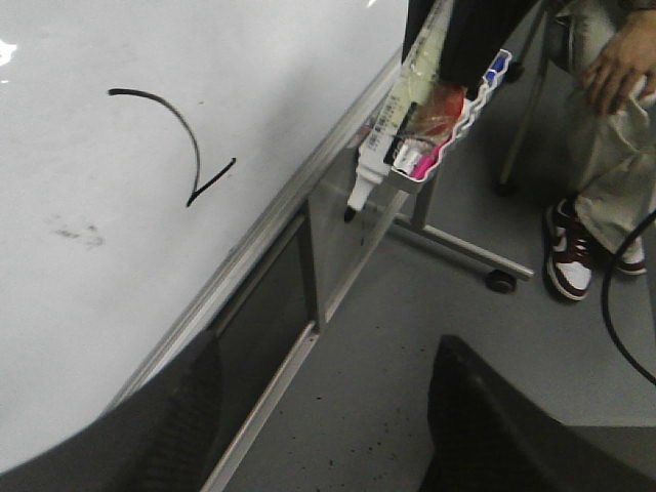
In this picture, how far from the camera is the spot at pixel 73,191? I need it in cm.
26.3
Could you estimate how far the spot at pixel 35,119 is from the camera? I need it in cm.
24.8
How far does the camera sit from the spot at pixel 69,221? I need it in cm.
26.3
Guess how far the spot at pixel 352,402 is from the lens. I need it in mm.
1110
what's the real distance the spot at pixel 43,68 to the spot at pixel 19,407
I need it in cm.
16.7
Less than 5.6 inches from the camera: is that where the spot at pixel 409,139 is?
no
